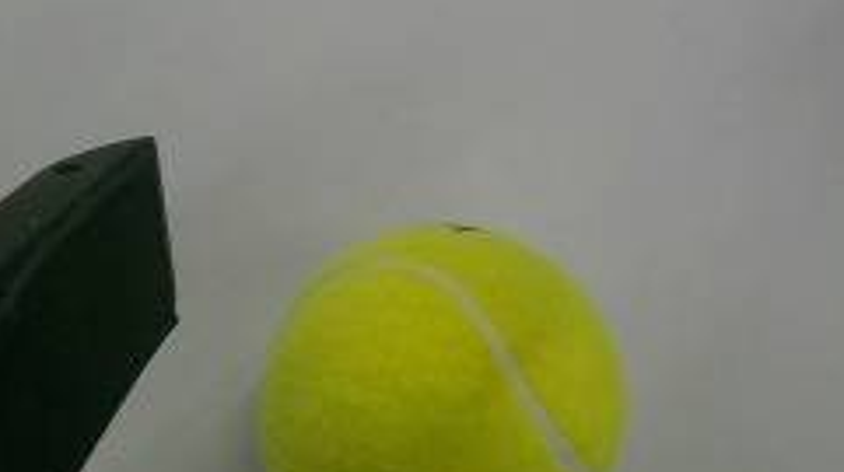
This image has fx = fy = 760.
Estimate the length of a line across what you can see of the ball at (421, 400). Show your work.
True size ≈ 6.2 cm
Edges: (260, 400), (625, 400)
Size in pixels = 625 - 260 = 365 px
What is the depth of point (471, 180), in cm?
20.2
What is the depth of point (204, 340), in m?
0.168
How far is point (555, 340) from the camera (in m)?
0.123
